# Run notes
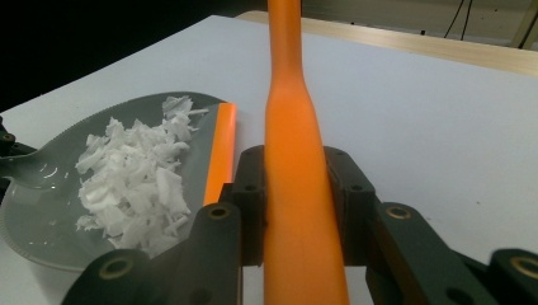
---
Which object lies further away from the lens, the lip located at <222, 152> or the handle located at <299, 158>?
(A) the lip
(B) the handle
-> A
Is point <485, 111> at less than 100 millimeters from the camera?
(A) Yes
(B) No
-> B
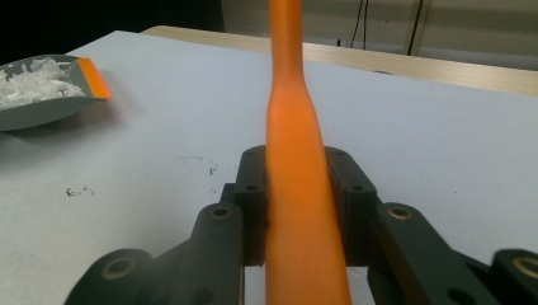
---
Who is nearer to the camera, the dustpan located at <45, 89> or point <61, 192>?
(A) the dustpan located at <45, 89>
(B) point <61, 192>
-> B
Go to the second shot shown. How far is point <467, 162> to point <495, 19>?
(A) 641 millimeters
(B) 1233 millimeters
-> B
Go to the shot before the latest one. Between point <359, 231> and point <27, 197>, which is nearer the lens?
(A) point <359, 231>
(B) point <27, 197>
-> A
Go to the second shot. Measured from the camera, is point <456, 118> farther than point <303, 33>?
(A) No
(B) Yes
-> A
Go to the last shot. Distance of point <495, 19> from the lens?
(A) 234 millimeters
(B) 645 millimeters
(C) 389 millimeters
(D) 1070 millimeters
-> D
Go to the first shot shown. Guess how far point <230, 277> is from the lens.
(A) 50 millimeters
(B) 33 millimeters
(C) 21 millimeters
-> A
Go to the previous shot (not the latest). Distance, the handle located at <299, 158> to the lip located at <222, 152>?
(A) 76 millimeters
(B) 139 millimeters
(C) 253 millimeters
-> B
